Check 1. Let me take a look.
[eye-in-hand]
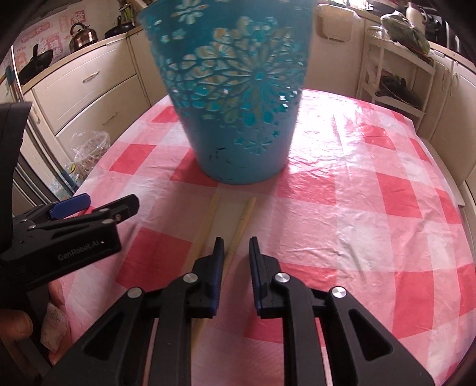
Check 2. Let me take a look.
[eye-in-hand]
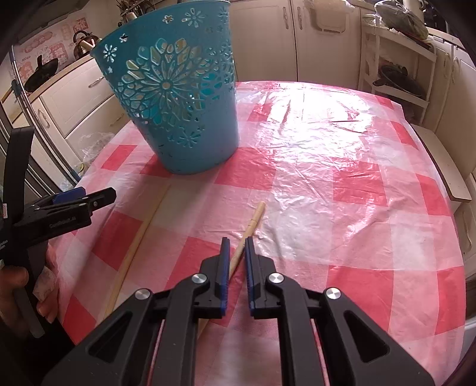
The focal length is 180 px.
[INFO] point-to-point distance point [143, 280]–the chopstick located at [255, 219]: 11 cm.
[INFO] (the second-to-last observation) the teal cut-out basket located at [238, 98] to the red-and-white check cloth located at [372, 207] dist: 15 cm.
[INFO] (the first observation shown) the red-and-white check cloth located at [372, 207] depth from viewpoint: 14 cm.
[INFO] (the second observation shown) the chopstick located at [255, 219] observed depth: 14 cm.
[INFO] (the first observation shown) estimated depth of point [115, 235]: 9 cm.
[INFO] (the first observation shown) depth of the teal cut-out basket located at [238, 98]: 10 cm.
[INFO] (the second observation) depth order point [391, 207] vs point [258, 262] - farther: Point [391, 207].
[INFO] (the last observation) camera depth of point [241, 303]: 11 cm.
